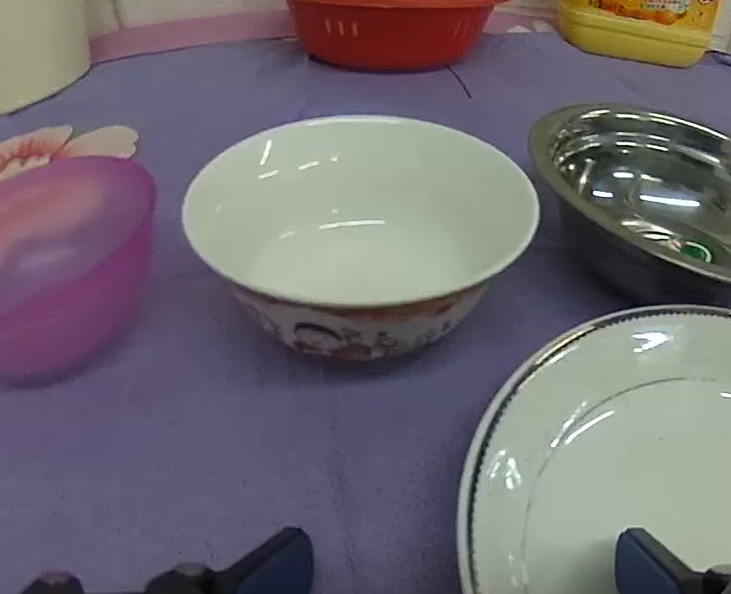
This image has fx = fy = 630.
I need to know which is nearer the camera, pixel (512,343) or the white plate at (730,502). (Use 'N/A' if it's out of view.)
white plate at (730,502)
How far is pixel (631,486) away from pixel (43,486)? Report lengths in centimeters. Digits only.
18.2
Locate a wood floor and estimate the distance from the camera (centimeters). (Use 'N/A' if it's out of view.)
N/A
